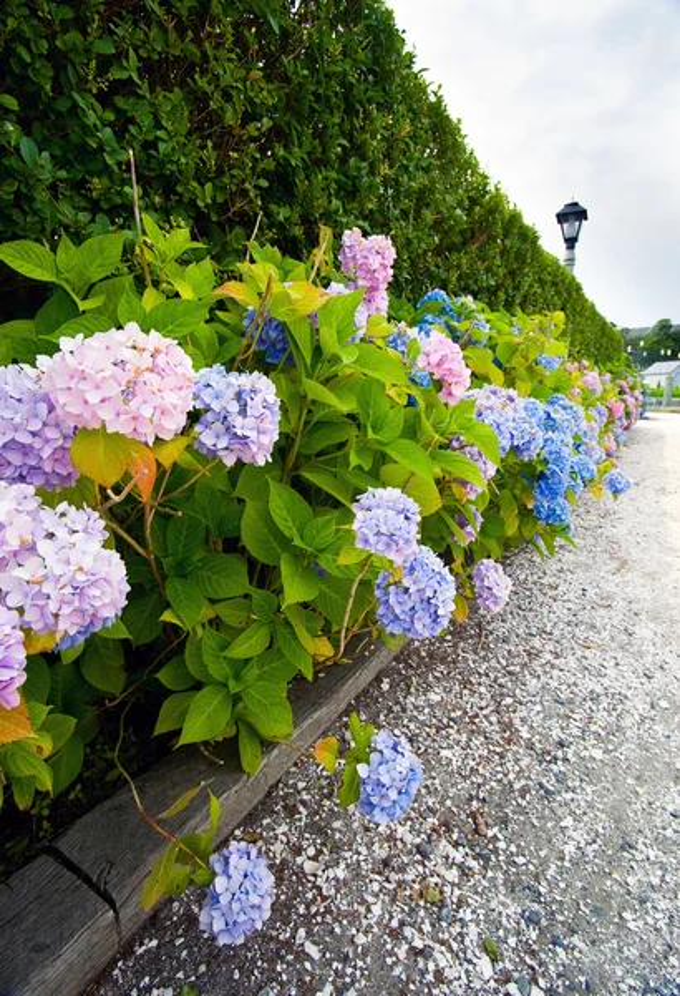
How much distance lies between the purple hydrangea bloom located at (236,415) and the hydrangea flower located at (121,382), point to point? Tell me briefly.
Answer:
Just about 211mm.
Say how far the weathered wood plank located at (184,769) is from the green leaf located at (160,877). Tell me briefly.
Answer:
Around 293mm, point to point.
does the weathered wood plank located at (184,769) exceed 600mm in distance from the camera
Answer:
Yes.
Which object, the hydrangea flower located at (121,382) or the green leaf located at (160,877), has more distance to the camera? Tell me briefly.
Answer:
The green leaf.
